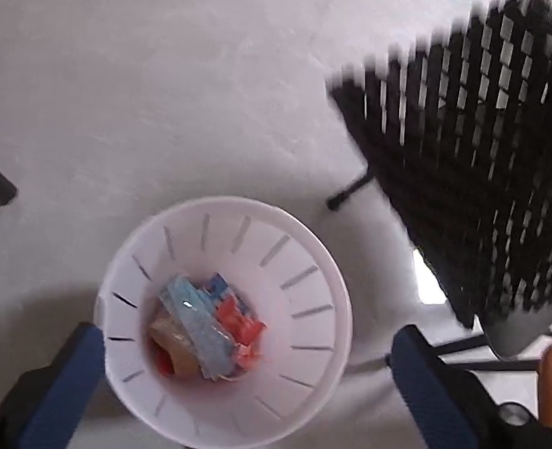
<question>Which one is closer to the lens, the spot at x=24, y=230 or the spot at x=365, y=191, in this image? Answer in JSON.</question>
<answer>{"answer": "spot at x=24, y=230"}</answer>
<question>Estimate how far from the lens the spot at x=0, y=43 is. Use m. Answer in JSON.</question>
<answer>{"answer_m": 0.950}</answer>
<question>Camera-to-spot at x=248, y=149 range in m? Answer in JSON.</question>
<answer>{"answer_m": 1.033}</answer>
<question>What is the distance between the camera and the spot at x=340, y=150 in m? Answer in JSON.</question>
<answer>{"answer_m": 1.105}</answer>
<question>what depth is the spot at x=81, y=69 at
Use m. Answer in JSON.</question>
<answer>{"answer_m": 0.987}</answer>
